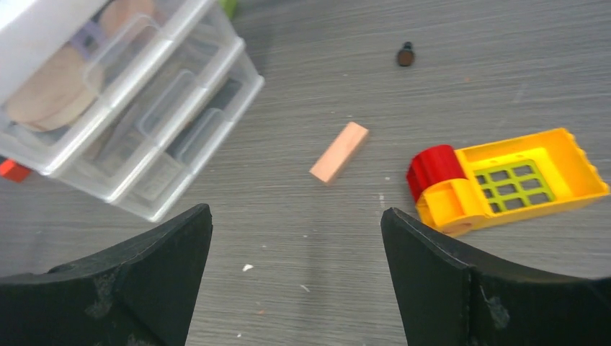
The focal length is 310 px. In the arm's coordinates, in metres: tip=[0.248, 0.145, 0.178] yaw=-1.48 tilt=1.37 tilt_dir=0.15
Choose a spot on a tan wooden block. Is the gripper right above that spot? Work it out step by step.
Tan wooden block: at (344, 147)
Going straight down, the gripper lands at: (347, 275)
Error right in the image ~ 0.009 m
Error up in the image ~ 0.129 m
Image right, in the arm's axes = (cos(yaw), sin(yaw)) = (cos(-1.48), sin(-1.48)) = (0.091, -0.996)
Image up, in the arm's axes = (-sin(yaw), cos(yaw)) = (0.996, 0.091)
Move = error right * image right + error up * image up = 0.009 * (0.091, -0.996) + 0.129 * (0.996, 0.091) = (0.129, 0.003) m
Goal = tip + move = (0.248, 0.145) + (0.129, 0.003) = (0.377, 0.148) m
Length of the move = sqrt(0.129**2 + 0.003**2) = 0.129 m
Lined up (within 0.02 m)? 0.129 >= 0.02, so no
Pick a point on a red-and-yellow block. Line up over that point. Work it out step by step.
Red-and-yellow block: at (527, 176)
Going straight down, the gripper lands at: (347, 275)
Error right in the image ~ 0.172 m
Error up in the image ~ 0.078 m
Image right, in the arm's axes = (cos(yaw), sin(yaw)) = (cos(-1.48), sin(-1.48)) = (0.091, -0.996)
Image up, in the arm's axes = (-sin(yaw), cos(yaw)) = (0.996, 0.091)
Move = error right * image right + error up * image up = 0.172 * (0.091, -0.996) + 0.078 * (0.996, 0.091) = (0.093, -0.164) m
Goal = tip + move = (0.248, 0.145) + (0.093, -0.164) = (0.341, -0.019) m
Length of the move = sqrt(0.093**2 + (-0.164)**2) = 0.189 m
Lined up already (within 0.02 m)? 0.189 >= 0.02, so no
